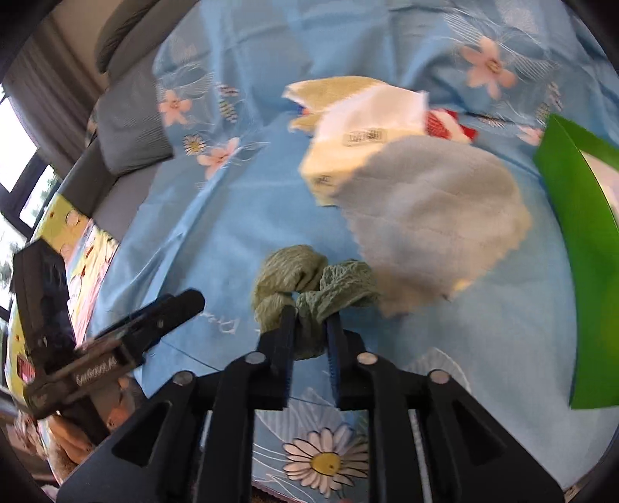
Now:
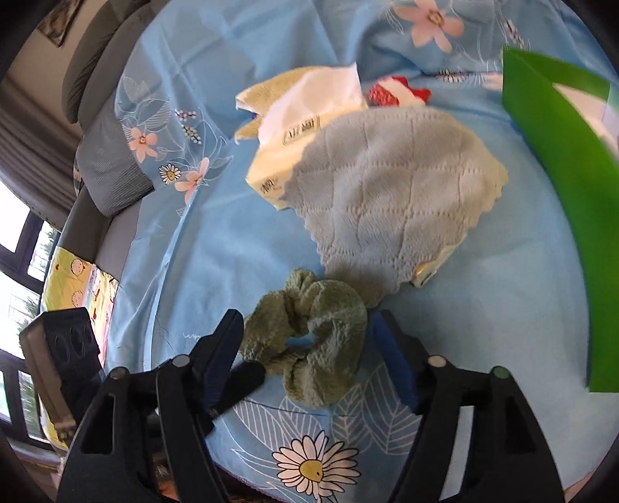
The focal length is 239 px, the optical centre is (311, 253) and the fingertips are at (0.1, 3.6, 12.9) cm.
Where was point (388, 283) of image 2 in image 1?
[424, 294]
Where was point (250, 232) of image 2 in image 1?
[287, 221]
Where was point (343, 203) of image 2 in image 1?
[395, 215]
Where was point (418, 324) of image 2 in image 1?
[441, 333]
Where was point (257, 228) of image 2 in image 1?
[296, 219]
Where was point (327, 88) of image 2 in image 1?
[394, 105]
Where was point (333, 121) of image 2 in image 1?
[401, 139]
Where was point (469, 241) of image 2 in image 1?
[496, 270]
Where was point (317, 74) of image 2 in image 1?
[386, 89]
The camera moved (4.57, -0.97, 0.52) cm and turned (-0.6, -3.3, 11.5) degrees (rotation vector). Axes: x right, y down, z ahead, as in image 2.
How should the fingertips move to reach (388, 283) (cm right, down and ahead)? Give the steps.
In image 1: (424, 294)
Lens distortion: too large to triangulate
Depth by eye ≈ 13.9 cm
Right of the camera ≈ 4.7 cm
Down from the camera ≈ 1.8 cm
From the fingertips = (right, down, depth) - fingertips = (4.7, 1.8, 13.9) - (0.1, 3.6, 12.9) = (4.6, -1.8, 1.0) cm
Between the fingers? maybe
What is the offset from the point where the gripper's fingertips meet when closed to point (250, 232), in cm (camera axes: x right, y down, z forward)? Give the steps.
In image 1: (287, 221)
Lens distortion: small
Corrected for the turn = (287, 221) rotated by (0.6, 3.3, -11.5) degrees = (295, 223)
Disparity in x = 295 - 250 = 45 px
Pixels from centre = 295 - 311 = -16 px
Depth = (focal length * move right - pixels from centre * move ahead) / disparity = (239 * 4.57 - (-16) * 0.52) / 45 = (1092.23 - (-8.32)) / 45 = 1100.55 / 45 = 24.5 cm
Right of the camera ≈ -6.4 cm
Down from the camera ≈ -2.2 cm
From the fingertips = (right, down, depth) - fingertips = (-6.4, -2.2, 24.5) - (0.1, 3.6, 12.9) = (-6.5, -5.8, 11.6) cm
Between the fingers? no
